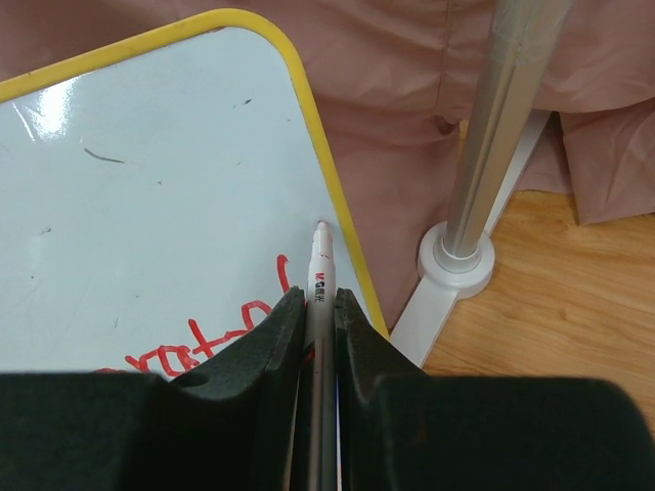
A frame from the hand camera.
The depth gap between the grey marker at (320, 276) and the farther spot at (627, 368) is 16.2 cm.
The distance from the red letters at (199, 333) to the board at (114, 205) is 6.9 cm.
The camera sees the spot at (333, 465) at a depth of 9.4 cm.
